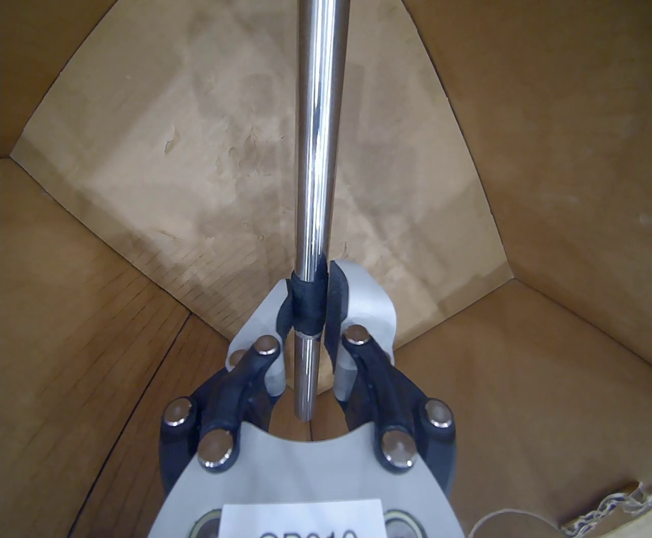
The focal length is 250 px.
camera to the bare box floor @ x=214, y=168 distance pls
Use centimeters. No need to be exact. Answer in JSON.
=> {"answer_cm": 14}
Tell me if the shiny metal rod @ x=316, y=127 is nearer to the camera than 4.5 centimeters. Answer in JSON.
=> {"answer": false}
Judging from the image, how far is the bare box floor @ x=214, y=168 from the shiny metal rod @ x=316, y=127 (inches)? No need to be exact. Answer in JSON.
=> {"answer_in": 3}
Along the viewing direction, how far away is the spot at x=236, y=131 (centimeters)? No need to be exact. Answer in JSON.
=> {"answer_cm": 13}
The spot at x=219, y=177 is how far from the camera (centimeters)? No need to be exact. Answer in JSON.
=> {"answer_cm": 14}
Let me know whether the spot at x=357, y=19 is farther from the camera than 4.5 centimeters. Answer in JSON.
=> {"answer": true}
